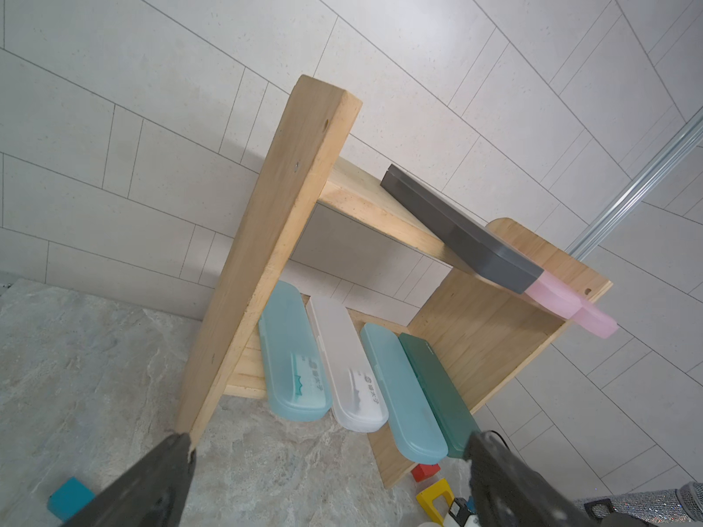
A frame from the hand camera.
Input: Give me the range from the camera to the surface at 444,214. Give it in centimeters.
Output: 26.7 cm.
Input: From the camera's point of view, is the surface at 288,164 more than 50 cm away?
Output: No.
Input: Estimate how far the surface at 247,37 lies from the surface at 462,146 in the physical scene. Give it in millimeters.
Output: 402 mm.
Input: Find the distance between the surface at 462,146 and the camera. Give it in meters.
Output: 0.585 m.
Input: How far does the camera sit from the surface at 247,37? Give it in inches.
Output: 16.1 in.
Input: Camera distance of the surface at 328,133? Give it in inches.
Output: 7.5 in.
